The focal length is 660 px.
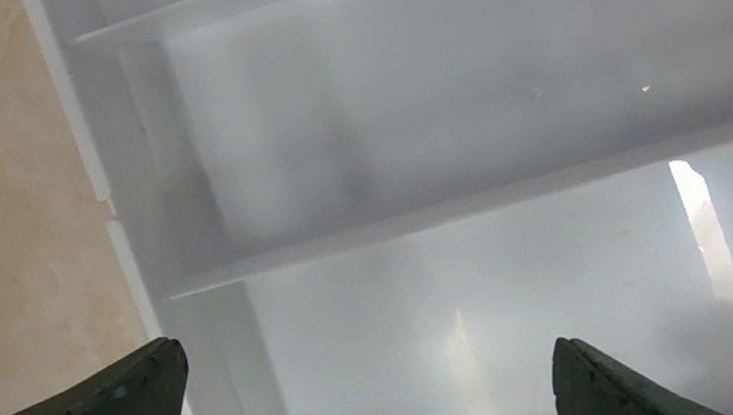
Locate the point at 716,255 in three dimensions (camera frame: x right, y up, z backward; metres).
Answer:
(0.119, -0.016, -0.222)

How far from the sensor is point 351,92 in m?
0.222

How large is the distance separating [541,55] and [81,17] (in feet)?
0.475

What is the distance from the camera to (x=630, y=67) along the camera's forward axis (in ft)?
0.704

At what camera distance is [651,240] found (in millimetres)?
222

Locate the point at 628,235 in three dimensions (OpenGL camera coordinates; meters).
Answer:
(0.089, -0.010, -0.223)

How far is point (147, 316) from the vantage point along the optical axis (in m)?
0.197

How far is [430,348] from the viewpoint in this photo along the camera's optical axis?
0.766 feet

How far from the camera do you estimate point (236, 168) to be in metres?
0.228

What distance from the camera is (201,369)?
0.216 m

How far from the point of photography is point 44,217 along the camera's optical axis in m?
0.239

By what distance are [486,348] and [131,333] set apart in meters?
0.131

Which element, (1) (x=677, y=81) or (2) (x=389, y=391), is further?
(2) (x=389, y=391)

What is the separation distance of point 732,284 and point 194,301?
18.6 cm

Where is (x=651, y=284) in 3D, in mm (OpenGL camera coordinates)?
(98, -27, -225)

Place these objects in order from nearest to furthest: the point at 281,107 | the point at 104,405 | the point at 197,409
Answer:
the point at 104,405 → the point at 197,409 → the point at 281,107

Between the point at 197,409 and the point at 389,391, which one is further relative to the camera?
the point at 389,391

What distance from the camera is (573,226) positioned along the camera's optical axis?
8.81 inches

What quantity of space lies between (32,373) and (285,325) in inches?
4.05

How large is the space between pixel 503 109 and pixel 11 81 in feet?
0.556

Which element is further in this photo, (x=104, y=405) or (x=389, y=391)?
(x=389, y=391)

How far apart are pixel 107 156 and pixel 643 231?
0.571ft

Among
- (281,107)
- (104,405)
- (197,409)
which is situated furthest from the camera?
(281,107)
